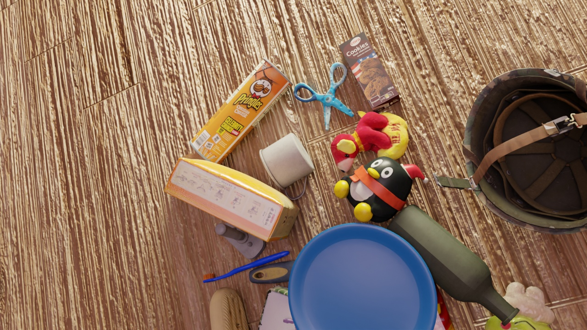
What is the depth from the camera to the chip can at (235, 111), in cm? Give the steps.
Opposite edges: (279, 69), (200, 156)
Physical size across the line of sight ≈ 22.6 cm
Size in the image = √((279 − 200)² + (156 − 69)²) = 118 px
Focal length ≈ 420 px
Distance = focal length × physical size ÷ size in the image = 420 × 22.6 ÷ 118 = 80.4 cm
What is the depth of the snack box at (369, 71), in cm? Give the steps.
Opposite edges: (352, 37), (389, 104)
Physical size across the line of sight ≈ 13.9 cm
Size in the image = √((389 − 352)² + (104 − 37)²) = 77 px
Distance = focal length × physical size ÷ size in the image = 420 × 13.9 ÷ 77 = 75.8 cm
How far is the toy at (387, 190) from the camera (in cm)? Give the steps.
Opposite edges: (355, 218), (416, 165)
Physical size across the line of sight ≈ 13.1 cm
Size in the image = √((416 − 355)² + (218 − 165)²) = 81 px
Distance = focal length × physical size ÷ size in the image = 420 × 13.1 ÷ 81 = 67.9 cm
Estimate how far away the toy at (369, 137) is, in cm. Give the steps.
Opposite edges: (331, 142), (408, 142)
Physical size across the line of sight ≈ 13.3 cm
Size in the image = 408 − 331 = 77 px
Distance = focal length × physical size ÷ size in the image = 420 × 13.3 ÷ 77 = 72.5 cm
